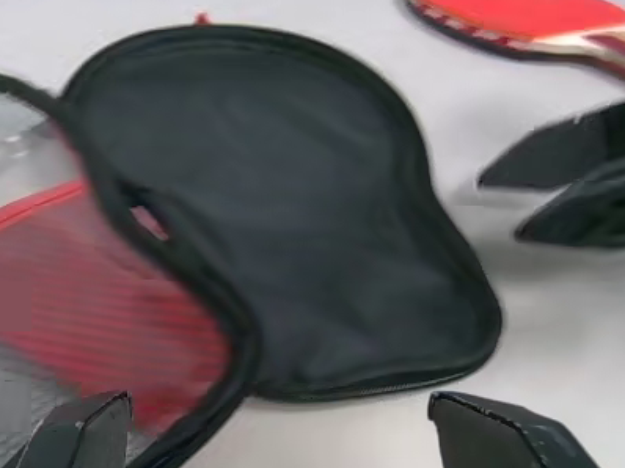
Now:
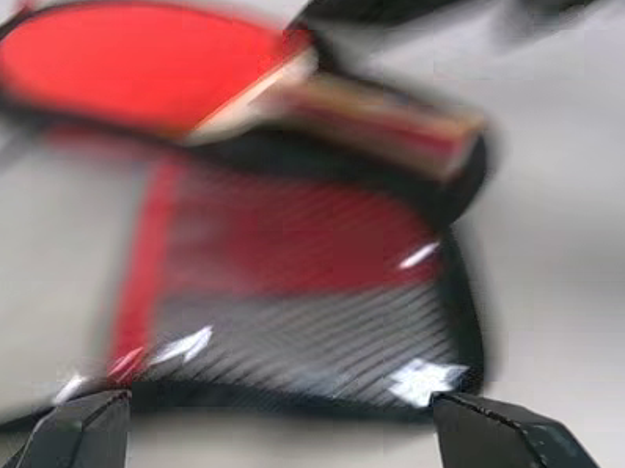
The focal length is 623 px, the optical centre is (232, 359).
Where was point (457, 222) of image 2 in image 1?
hidden
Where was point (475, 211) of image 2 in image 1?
hidden
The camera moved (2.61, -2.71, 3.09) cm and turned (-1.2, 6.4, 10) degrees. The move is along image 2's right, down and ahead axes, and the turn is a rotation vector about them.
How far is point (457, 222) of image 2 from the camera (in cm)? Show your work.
Same point in image 1: hidden, so can't triangulate
Estimated depth ≈ 25.5 cm
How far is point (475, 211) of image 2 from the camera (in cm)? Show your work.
Same point in image 1: hidden, so can't triangulate
Estimated depth ≈ 26.7 cm
